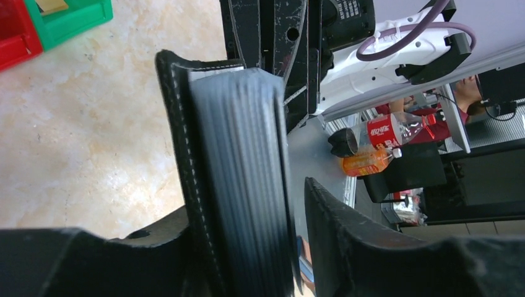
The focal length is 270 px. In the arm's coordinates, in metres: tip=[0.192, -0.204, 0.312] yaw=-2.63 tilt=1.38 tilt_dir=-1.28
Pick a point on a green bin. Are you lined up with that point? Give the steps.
Green bin: pixel (70, 17)
Spot straight below the gripper: (91, 228)
Error right in the image ≈ -0.099 m
Error up in the image ≈ 0.247 m
Image right, in the arm's axes = (cos(yaw), sin(yaw)) = (cos(-2.63), sin(-2.63)) = (-0.872, -0.490)
Image up, in the arm's axes = (-sin(yaw), cos(yaw)) = (0.490, -0.872)
Move = error right × image right + error up × image up = -0.099 × (-0.872, -0.490) + 0.247 × (0.490, -0.872) = (0.207, -0.167) m
Target = tip + move = (0.192, -0.204) + (0.207, -0.167) = (0.399, -0.371) m
Distance to move = √(0.207² + (-0.167)²) = 0.266 m
Lined up (within 0.02 m)? 0.266 ≥ 0.02, so no
